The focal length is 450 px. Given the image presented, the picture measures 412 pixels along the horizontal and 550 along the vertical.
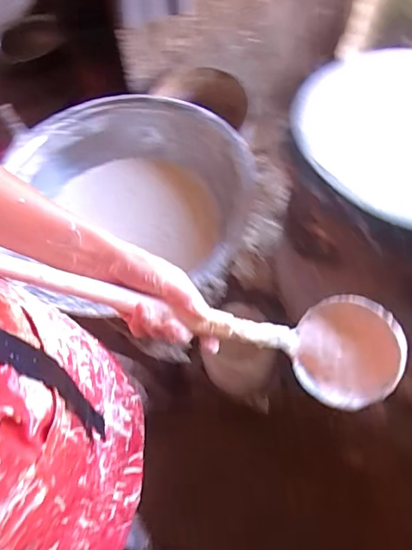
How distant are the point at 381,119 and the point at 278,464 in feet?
3.000

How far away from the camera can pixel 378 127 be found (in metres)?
0.874

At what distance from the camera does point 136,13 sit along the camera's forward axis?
115.2 cm

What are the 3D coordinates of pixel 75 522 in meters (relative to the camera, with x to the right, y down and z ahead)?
(-0.156, 0.288, 0.565)

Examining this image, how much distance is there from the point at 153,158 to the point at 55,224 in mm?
705

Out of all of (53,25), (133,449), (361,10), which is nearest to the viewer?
(133,449)

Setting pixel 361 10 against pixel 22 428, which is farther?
pixel 361 10

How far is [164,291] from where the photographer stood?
0.427 m

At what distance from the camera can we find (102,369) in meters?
0.680

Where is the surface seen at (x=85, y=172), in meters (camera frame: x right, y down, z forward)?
(-0.302, -0.257, 1.094)

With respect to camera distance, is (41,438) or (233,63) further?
(233,63)

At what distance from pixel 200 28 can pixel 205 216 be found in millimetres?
733

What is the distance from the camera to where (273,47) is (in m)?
1.535

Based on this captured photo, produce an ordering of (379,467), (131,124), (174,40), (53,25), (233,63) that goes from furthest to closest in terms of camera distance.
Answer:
(53,25) > (233,63) > (174,40) > (379,467) > (131,124)

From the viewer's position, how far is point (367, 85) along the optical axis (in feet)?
2.664

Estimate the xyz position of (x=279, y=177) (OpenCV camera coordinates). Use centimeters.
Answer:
(26.8, -36.2, 167.4)

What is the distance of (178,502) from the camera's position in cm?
131.0

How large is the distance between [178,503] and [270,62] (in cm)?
142.0

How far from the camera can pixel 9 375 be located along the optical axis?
1.331ft

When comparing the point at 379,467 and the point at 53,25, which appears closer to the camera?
the point at 379,467

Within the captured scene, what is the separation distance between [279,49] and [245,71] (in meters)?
0.136

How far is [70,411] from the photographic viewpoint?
0.504 metres

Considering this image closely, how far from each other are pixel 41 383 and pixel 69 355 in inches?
4.99
